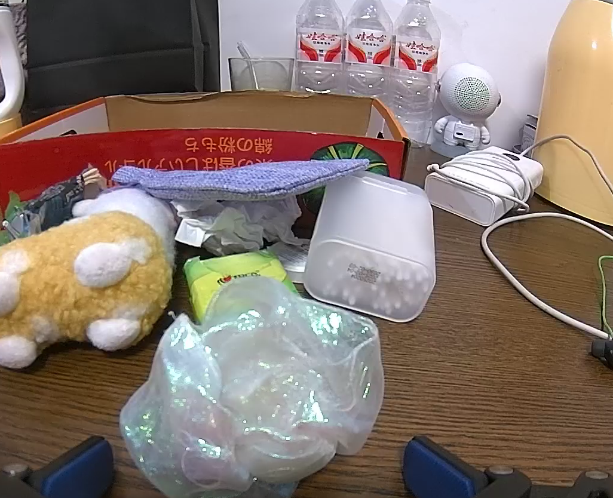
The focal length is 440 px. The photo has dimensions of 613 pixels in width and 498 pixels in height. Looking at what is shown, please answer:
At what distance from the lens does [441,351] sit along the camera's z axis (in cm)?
20.7

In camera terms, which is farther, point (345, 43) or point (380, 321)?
point (345, 43)

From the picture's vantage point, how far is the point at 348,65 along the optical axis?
54.5 cm

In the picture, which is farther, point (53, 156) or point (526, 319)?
point (53, 156)

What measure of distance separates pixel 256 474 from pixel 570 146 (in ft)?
1.50

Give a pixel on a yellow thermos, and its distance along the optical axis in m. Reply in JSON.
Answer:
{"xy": [601, 87], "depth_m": 0.365}

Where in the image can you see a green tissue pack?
(236, 275)

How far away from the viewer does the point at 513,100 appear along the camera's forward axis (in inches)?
23.12

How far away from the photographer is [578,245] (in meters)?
0.35

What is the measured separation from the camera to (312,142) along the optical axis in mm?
285

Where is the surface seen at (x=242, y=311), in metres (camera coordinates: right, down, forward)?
(-0.018, 0.017, 0.123)

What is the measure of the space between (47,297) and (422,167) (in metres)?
0.43

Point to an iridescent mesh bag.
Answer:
(260, 386)

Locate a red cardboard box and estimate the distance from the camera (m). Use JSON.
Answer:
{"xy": [165, 147], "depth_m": 0.290}

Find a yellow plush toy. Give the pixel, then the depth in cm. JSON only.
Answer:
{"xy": [69, 284], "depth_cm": 16.5}

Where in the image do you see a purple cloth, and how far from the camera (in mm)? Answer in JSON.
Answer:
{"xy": [242, 177], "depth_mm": 211}

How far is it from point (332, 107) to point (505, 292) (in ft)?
1.00

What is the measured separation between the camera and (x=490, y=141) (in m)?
0.62

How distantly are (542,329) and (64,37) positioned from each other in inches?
24.25

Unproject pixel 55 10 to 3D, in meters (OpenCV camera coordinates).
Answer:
(-0.317, -0.343, 0.469)

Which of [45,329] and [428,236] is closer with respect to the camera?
[45,329]

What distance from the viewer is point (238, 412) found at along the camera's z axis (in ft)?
0.36

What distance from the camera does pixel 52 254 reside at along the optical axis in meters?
0.17
